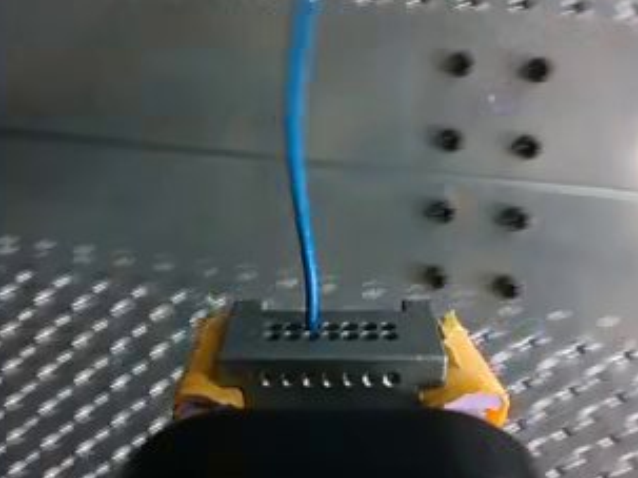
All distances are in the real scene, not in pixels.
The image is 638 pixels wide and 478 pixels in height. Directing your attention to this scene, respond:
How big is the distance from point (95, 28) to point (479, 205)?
0.600ft

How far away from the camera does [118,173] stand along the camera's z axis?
0.293m

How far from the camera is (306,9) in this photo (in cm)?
26.0

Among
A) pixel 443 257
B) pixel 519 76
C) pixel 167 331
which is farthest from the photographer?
pixel 167 331

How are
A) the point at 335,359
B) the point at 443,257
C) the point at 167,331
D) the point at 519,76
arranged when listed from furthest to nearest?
the point at 167,331, the point at 443,257, the point at 519,76, the point at 335,359

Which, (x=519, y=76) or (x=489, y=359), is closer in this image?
(x=519, y=76)

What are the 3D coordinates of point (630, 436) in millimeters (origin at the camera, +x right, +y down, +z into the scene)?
(137, 87, 278)

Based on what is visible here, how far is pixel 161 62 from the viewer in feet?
0.914

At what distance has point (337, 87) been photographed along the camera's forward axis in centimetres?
26.8

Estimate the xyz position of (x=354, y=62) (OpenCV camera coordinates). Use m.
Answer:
(0.015, -0.073, 0.265)

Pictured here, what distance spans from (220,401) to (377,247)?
174mm

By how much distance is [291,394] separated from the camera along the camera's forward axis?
0.116m

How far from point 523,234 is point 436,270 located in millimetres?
39

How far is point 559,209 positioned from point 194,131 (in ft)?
0.524

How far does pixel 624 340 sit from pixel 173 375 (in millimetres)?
207

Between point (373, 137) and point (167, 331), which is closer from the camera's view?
point (373, 137)

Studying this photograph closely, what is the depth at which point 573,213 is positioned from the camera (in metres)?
0.262

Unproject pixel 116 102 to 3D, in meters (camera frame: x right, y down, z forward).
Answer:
(-0.090, -0.061, 0.286)

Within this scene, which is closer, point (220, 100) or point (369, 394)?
point (369, 394)

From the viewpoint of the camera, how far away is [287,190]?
0.281 m

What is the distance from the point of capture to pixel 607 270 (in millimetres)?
265

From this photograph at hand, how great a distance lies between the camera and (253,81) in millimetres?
273

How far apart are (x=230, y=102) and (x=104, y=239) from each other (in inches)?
3.56
